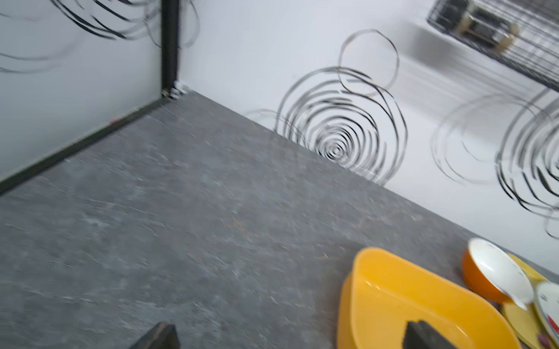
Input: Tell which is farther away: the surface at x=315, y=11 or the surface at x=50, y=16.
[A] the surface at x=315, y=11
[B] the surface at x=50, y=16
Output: A
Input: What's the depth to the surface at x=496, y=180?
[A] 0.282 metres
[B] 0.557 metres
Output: B
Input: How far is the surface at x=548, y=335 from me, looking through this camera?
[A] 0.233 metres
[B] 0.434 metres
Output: B
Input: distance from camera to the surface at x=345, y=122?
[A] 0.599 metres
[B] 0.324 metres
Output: A
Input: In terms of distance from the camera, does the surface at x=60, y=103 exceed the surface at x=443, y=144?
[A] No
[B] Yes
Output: A
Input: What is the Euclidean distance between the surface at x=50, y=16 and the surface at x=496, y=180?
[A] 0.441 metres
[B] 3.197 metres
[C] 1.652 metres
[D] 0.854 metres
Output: D
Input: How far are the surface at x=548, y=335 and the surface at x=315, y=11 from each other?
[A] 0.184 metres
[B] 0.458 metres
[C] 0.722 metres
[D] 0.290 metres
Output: C
